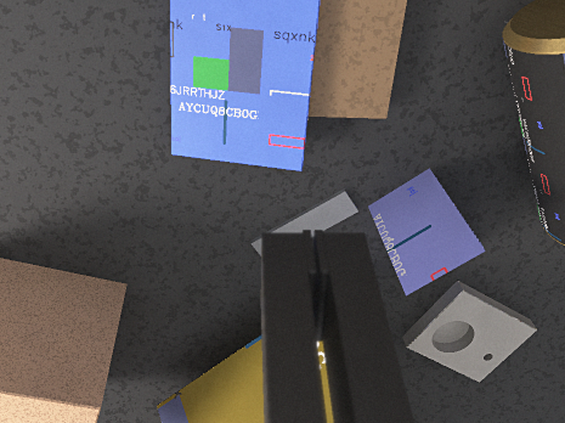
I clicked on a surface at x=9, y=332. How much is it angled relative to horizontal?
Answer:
90 deg
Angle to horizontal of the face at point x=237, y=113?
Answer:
13 deg
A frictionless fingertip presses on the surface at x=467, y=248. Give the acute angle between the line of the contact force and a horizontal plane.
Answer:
0 deg
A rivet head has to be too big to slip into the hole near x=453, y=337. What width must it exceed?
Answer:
0.028 metres
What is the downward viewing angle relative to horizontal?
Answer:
57 deg
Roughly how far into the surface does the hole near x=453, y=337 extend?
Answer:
0.009 metres
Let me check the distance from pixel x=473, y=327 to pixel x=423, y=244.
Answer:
0.124 metres
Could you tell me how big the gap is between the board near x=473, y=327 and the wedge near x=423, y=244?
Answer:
0.017 metres
